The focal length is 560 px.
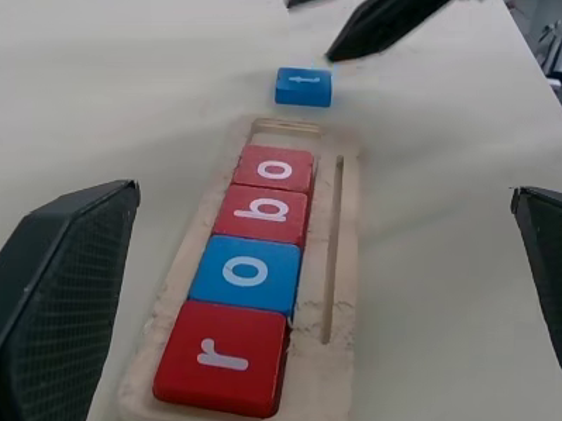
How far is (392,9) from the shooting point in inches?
10.63

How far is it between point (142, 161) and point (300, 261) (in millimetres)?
94

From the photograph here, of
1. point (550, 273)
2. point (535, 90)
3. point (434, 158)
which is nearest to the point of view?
point (550, 273)

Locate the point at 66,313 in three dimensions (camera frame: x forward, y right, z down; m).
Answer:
(0.072, -0.027, 0.013)

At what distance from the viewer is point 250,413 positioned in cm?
13.7

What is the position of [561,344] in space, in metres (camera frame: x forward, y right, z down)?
(0.088, 0.044, 0.021)

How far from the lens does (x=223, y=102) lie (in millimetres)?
289

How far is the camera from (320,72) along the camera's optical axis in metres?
0.29

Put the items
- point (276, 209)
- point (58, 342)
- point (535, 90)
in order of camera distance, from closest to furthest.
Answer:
point (58, 342), point (276, 209), point (535, 90)

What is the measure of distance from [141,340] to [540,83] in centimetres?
27.7

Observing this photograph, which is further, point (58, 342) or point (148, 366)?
point (148, 366)

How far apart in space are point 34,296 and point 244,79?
260mm

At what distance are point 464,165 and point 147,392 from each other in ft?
0.57

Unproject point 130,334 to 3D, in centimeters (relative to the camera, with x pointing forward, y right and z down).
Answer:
(16.4, -4.3, 3.6)

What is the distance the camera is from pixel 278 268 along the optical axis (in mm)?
173

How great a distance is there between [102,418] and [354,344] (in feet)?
0.23

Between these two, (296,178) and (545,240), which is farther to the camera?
(296,178)

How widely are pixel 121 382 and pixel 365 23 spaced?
0.21 metres

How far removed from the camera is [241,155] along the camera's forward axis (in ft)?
0.75

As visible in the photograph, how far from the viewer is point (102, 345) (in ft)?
0.28

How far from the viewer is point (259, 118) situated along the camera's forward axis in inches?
10.53

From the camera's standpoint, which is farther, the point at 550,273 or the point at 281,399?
the point at 281,399

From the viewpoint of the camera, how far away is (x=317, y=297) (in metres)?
0.17
